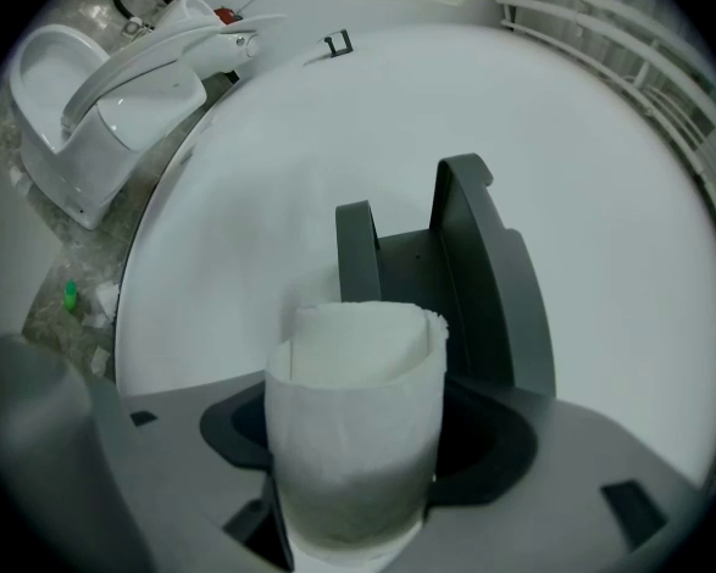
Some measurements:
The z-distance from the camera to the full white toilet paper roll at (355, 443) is 5.4 centimeters.
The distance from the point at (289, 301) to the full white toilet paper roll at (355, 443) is 16.2 centimeters.
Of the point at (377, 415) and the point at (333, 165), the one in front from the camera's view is the point at (377, 415).
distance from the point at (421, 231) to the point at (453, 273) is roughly 5.2 centimeters
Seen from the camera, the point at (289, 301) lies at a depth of 19.3 centimeters.
